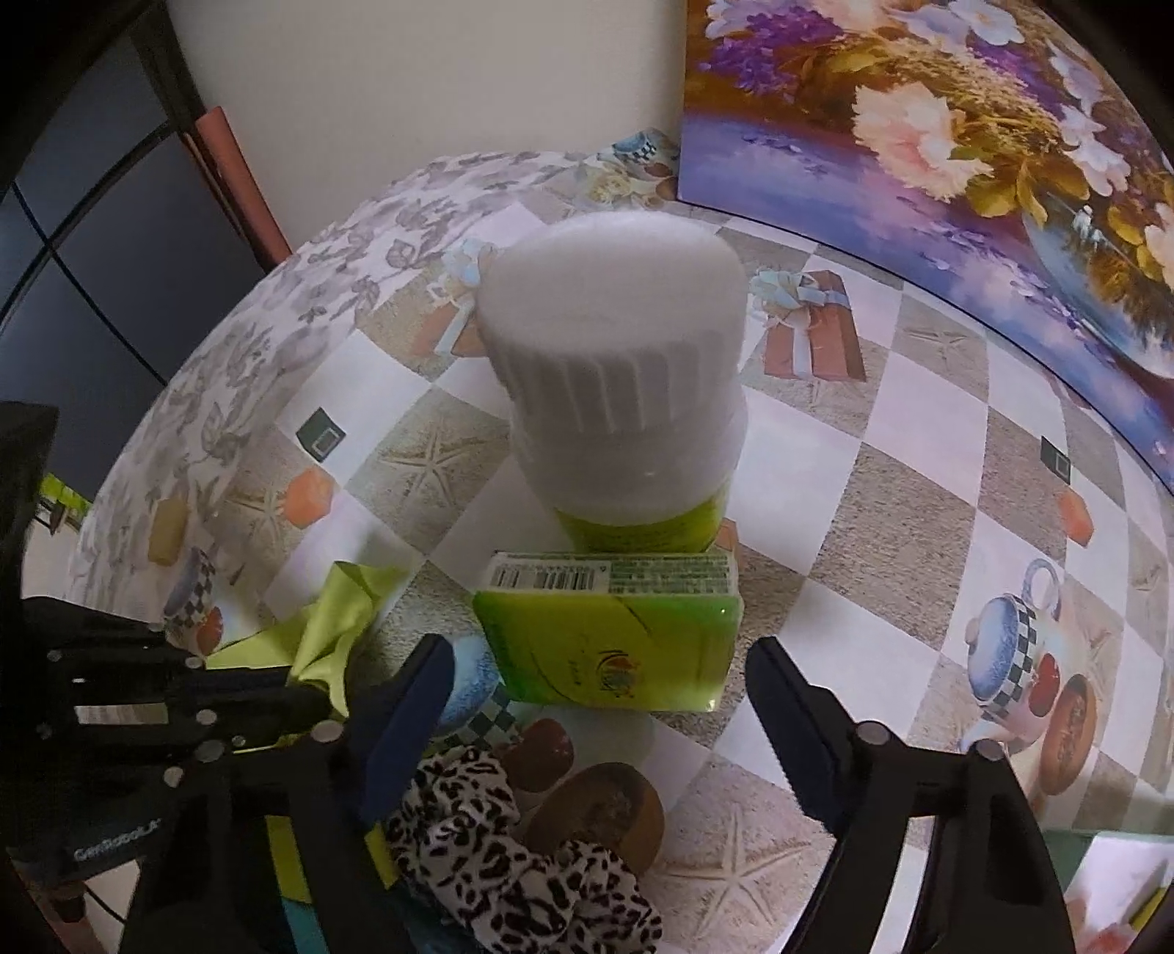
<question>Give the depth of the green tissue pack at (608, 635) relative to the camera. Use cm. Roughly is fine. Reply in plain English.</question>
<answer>The green tissue pack at (608, 635) is at a depth of 10 centimeters.</answer>
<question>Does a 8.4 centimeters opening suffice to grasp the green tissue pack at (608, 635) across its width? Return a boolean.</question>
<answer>true</answer>
